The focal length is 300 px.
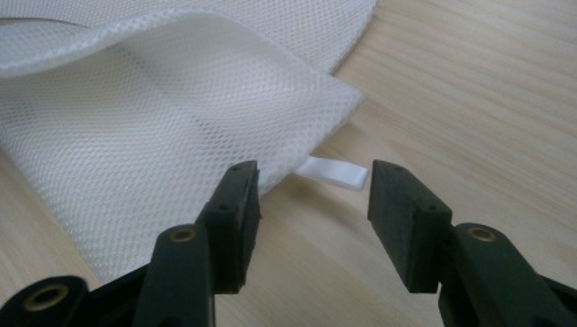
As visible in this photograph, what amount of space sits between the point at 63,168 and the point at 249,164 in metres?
0.113

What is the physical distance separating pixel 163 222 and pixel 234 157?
0.041 meters

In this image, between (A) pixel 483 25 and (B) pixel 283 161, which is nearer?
(B) pixel 283 161

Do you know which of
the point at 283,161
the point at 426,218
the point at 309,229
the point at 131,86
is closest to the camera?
the point at 426,218

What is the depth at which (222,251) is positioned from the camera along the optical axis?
0.071 metres

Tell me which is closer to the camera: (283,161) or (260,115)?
(283,161)

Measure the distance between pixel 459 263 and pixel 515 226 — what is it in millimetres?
102

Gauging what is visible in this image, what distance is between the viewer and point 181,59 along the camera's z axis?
6.69 inches

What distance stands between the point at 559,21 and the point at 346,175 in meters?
0.164

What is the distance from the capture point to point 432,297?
130 millimetres

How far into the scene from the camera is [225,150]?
0.143 meters

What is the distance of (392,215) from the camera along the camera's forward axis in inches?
3.24

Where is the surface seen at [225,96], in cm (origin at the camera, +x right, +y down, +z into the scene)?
(-3.6, -3.8, 16.8)

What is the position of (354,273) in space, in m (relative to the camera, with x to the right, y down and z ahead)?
(0.031, 0.052, 0.139)

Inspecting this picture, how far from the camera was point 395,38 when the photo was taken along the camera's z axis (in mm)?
185

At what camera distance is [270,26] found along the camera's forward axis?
20.3cm

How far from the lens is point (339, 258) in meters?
0.143

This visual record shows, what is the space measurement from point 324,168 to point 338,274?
0.167 ft

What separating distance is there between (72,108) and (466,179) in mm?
222

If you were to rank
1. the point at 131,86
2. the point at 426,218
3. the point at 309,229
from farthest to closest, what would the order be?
the point at 131,86
the point at 309,229
the point at 426,218

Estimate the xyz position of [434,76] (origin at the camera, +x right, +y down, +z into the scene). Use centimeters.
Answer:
(8.6, -5.0, 17.2)

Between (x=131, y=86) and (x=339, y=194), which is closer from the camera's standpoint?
(x=339, y=194)

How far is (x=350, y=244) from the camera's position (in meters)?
0.144
